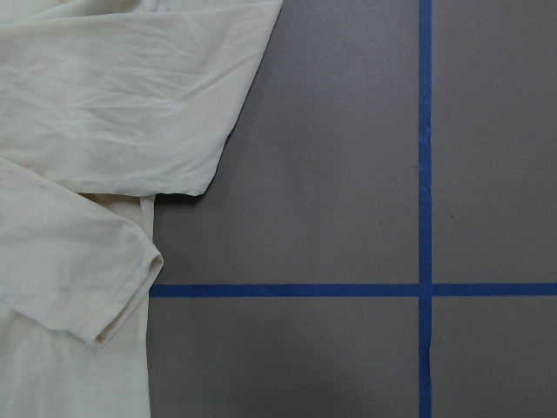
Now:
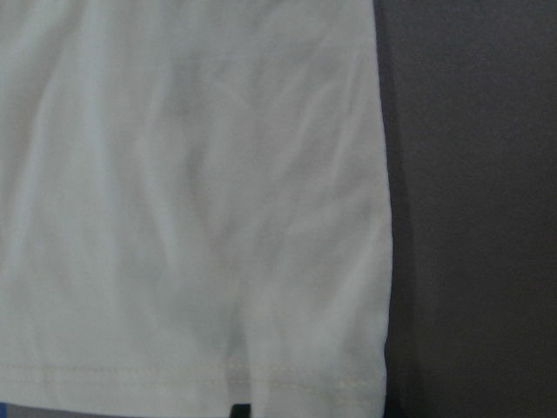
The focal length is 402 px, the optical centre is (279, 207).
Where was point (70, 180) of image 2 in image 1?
out of view
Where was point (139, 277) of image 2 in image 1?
out of view
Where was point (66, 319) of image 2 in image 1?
out of view
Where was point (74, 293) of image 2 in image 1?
out of view
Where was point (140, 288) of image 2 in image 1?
out of view
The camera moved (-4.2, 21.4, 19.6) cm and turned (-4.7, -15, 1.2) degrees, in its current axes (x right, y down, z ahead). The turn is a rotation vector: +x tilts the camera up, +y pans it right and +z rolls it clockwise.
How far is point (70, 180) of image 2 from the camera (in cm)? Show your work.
Match in image 1: out of view, so can't triangulate
Depth by eye ≈ 16.7 cm
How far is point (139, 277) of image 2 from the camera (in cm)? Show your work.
Match in image 1: out of view, so can't triangulate
Depth by eye ≈ 16.3 cm
